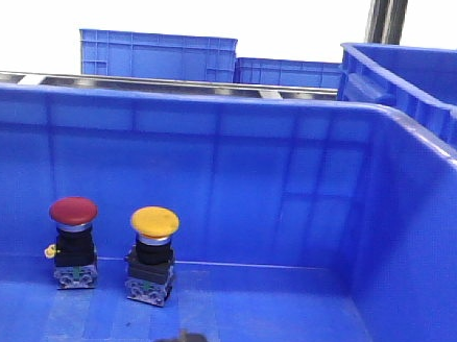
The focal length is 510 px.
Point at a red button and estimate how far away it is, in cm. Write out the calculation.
Pixel: (74, 213)
Edge pixels: (49, 211), (97, 211)
Span in the image = 97 − 49 = 48 px
Actual span ≈ 3.8 cm
Depth = focal length × actual span / span in the image = 510 × 3.8 / 48 = 40.4 cm
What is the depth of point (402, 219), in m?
0.367
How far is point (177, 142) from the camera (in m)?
0.420
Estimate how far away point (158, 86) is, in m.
0.999
